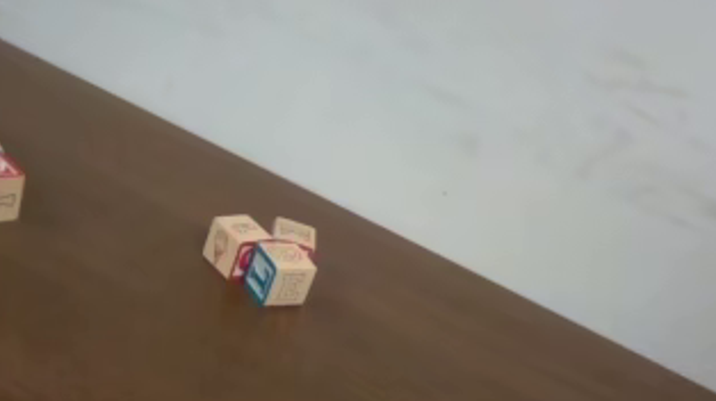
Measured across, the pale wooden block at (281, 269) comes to 4.0 centimeters.
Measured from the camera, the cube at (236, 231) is 47.8 centimeters away.
